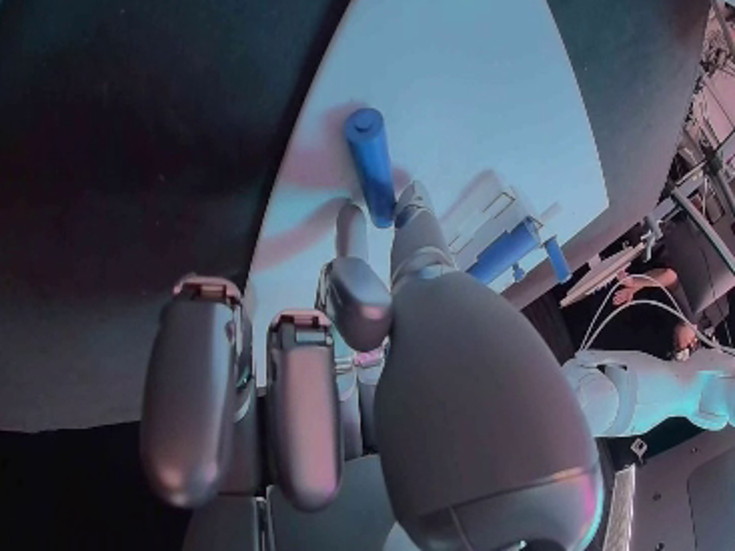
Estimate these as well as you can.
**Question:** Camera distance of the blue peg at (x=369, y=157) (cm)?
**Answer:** 9.6 cm.

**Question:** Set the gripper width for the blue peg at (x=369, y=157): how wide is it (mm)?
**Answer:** 14 mm.

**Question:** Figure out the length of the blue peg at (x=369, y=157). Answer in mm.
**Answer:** 48 mm.

